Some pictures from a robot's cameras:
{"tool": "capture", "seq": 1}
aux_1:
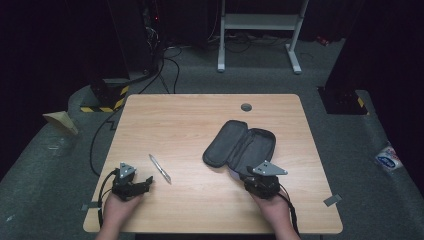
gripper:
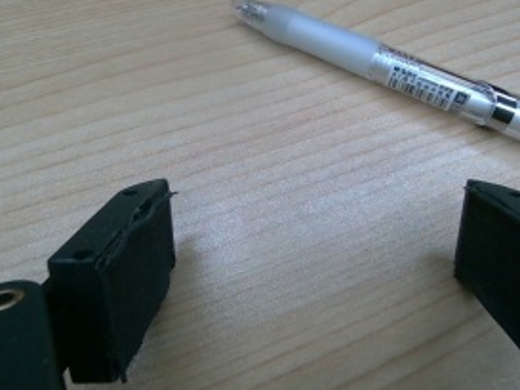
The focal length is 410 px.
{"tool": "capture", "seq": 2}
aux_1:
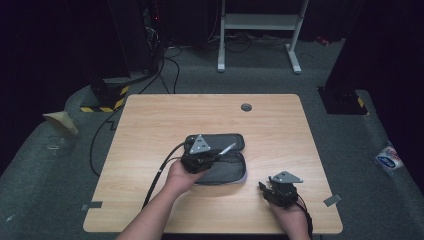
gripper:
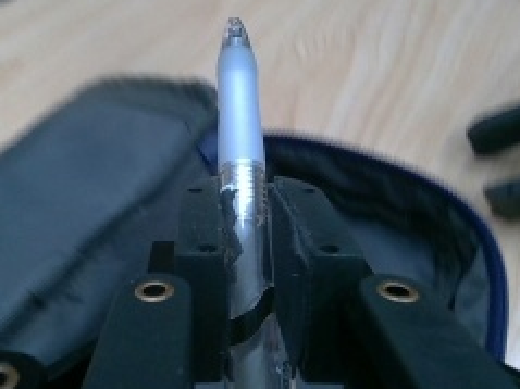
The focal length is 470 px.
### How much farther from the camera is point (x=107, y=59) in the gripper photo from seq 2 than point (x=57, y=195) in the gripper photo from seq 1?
0.176 m

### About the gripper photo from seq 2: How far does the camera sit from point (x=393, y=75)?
approximately 0.311 m

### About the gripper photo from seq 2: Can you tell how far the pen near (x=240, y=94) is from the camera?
approximately 0.132 m

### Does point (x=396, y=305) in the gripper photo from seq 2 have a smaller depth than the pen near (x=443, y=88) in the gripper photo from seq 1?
yes

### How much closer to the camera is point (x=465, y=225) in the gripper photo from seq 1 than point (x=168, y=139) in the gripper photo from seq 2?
0.113 m

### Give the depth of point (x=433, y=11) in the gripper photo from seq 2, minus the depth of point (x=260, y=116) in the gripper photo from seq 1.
0.237 m

